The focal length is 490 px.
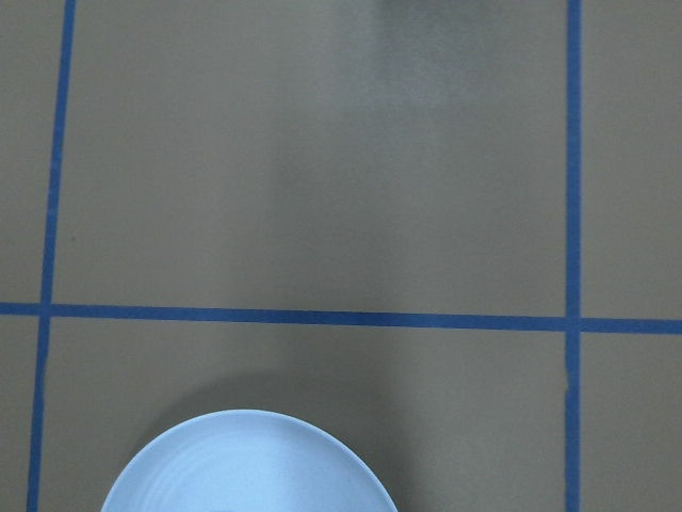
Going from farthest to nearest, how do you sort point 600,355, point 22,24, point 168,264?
point 22,24 → point 168,264 → point 600,355

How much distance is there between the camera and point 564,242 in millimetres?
355

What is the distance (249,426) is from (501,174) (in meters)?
0.260

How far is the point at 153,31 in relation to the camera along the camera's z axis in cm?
40.2

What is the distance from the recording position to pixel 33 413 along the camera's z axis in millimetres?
393

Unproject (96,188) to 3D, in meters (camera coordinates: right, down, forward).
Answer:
(-0.199, -0.053, 0.398)

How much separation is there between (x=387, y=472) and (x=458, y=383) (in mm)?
84

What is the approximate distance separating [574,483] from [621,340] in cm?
10.5

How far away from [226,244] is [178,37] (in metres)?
0.174

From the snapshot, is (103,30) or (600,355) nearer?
(600,355)

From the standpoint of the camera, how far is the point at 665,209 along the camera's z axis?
34.8 centimetres

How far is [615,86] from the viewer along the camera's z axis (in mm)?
358

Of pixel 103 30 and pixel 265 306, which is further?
pixel 103 30

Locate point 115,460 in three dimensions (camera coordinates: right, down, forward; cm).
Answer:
(-17.7, 16.1, 38.4)

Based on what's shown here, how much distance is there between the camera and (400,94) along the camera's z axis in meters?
0.376

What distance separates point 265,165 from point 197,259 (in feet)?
0.298

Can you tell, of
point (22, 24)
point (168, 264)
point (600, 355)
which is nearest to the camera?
point (600, 355)

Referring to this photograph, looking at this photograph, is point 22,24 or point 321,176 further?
point 22,24

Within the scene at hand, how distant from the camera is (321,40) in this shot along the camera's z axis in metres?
0.385

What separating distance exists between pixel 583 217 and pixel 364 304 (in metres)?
0.170

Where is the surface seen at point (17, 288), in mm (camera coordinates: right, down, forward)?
(-265, 28, 401)

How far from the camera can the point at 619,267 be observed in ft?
1.148

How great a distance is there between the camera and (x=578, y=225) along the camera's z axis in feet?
1.164
